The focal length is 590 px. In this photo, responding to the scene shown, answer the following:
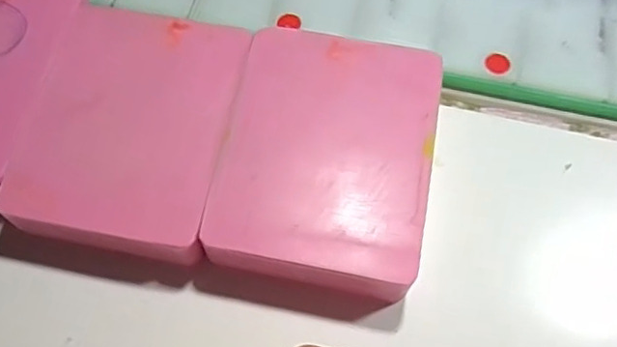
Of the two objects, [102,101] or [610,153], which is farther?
[610,153]

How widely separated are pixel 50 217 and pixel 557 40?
0.23m

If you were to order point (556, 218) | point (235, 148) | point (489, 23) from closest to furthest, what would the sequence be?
point (235, 148) → point (556, 218) → point (489, 23)

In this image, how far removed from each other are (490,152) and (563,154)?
0.03 m

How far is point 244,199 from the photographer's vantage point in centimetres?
22.1

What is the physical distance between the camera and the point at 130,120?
9.23 inches

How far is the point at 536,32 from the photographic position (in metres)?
0.28

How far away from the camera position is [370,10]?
0.938 ft

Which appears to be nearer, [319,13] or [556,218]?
[556,218]

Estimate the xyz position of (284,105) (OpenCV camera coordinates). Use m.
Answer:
(-0.010, -0.027, 0.239)

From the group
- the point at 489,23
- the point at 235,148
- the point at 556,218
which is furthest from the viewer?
the point at 489,23

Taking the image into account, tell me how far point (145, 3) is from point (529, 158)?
0.627 ft

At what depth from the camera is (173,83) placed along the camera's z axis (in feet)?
0.80

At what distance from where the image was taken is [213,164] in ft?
0.74

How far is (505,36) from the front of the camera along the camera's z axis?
0.28 m

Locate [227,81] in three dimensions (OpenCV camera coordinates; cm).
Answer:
(-3.3, -3.7, 24.2)

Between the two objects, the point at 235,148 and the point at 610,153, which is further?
the point at 610,153

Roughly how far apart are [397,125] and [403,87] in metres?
0.02

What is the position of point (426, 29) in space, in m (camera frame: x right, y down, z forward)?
(0.054, -0.066, 0.281)

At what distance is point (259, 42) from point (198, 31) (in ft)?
0.09

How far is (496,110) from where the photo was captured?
0.28 m

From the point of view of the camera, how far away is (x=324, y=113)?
239 mm

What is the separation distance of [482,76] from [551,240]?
7.7 centimetres
